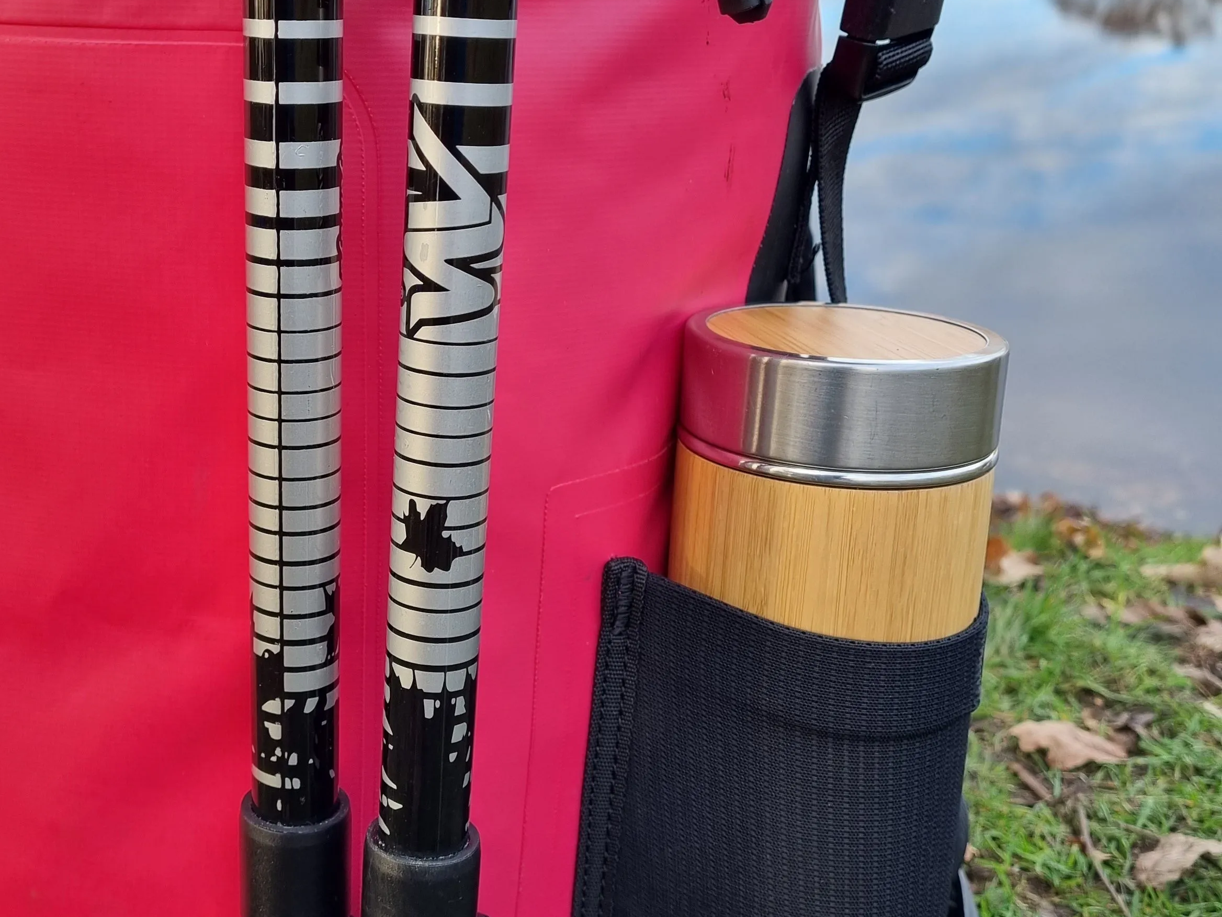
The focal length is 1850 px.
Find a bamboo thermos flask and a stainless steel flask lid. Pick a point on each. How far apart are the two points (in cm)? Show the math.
Bamboo thermos flask: pixel (837, 467), depth ~ 40.5 cm
Stainless steel flask lid: pixel (843, 395), depth ~ 39.9 cm
Difference in the image plane ~ 1.6 cm
Depth difference = 40.5 - 39.9 = 0.6 cm
Distance = sqrt(difference in the image plane**2 + depth difference**2) = sqrt(1.6**2 + 0.6**2) = 1.7 cm
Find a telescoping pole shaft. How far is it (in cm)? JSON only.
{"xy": [440, 646], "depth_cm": 37.2}
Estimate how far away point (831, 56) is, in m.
0.477
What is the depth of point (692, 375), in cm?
42.8
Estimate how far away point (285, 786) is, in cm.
38.6
